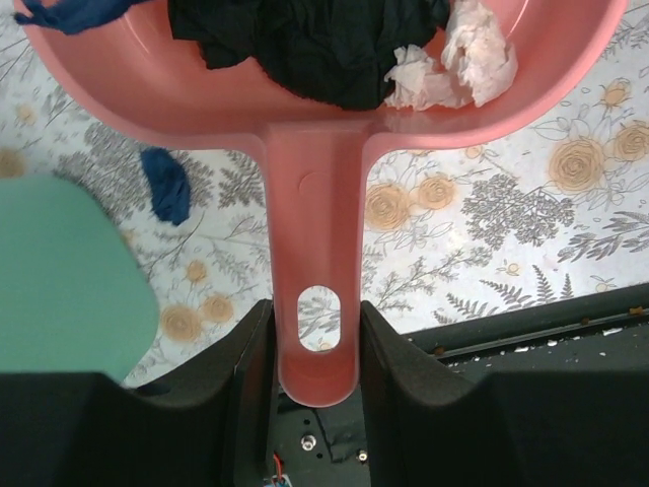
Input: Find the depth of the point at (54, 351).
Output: 26.6 centimetres
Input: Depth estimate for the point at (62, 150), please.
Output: 36.6 centimetres
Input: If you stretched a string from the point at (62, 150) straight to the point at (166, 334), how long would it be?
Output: 18.4 centimetres
